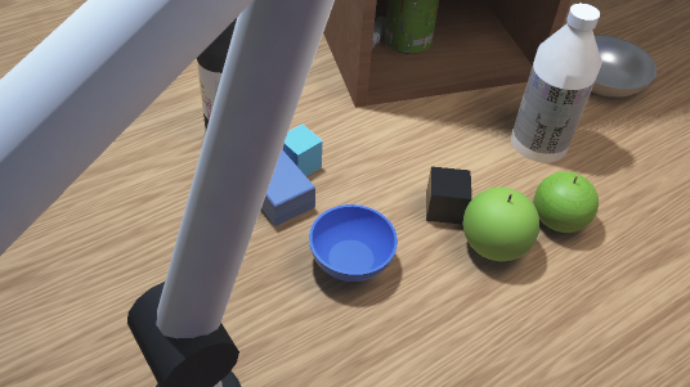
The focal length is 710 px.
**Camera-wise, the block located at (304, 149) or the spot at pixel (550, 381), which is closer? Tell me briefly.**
The spot at pixel (550, 381), by the look of it.

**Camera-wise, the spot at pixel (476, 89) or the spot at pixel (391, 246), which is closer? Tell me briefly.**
The spot at pixel (391, 246), by the look of it.

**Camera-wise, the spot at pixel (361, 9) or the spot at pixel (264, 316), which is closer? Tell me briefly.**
The spot at pixel (264, 316), by the look of it.

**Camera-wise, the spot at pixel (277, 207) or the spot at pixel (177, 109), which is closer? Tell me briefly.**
The spot at pixel (277, 207), by the look of it.

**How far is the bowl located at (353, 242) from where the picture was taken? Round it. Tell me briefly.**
Around 29 in.

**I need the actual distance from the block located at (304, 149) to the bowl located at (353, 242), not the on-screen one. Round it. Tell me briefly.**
approx 5 in

